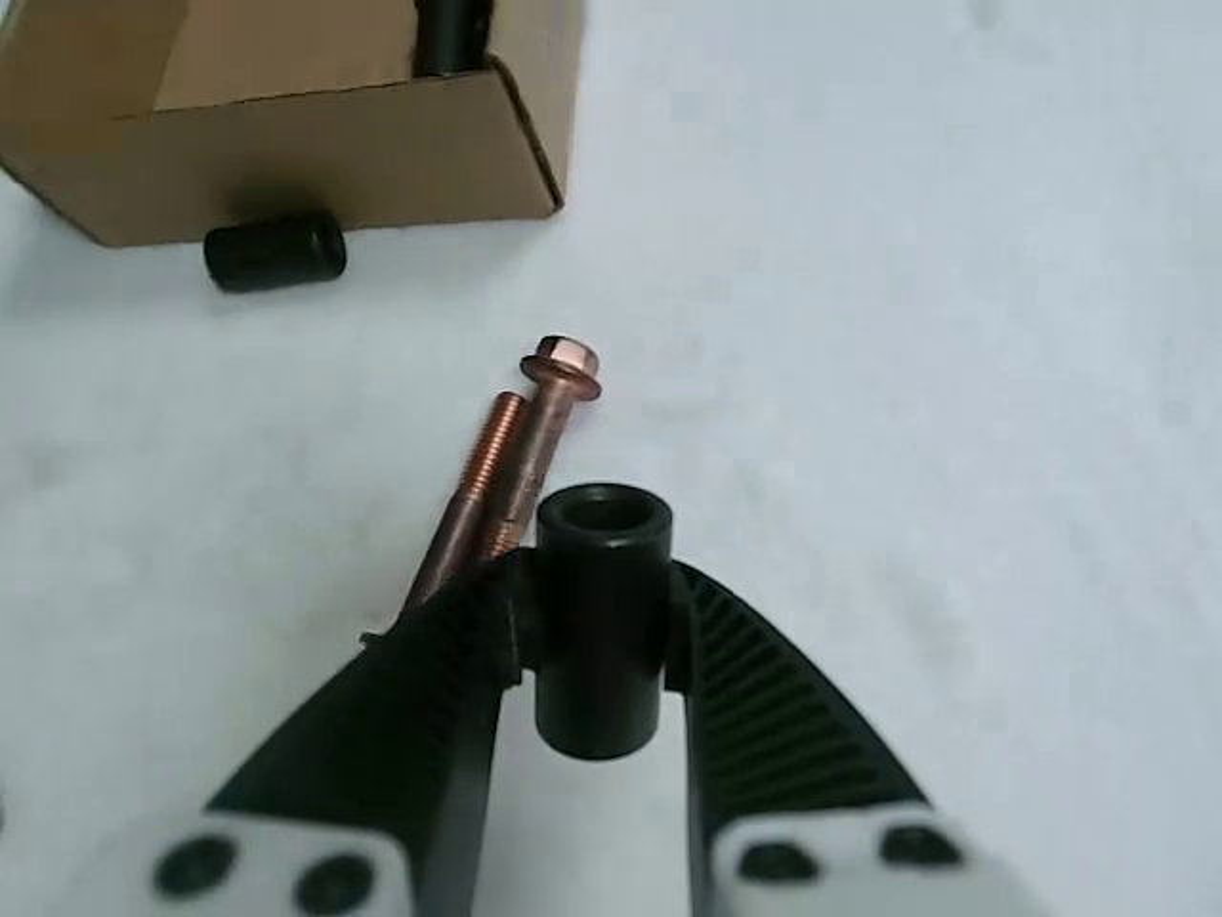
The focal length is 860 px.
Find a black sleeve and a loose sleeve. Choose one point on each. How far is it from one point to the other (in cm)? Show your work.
Black sleeve: at (604, 572), depth ≈ 12.3 cm
Loose sleeve: at (277, 253), depth ≈ 23.8 cm
Gap across the image ≈ 11.8 cm
Depth gap = 23.8 - 12.3 = 11.5 cm
Straight-line distance = √(gap across the image² + depth gap²) = √(11.8² + 11.5²) = 16.5 cm
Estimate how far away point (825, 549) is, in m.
0.189
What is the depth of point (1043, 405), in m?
0.191
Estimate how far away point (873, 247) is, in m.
0.213
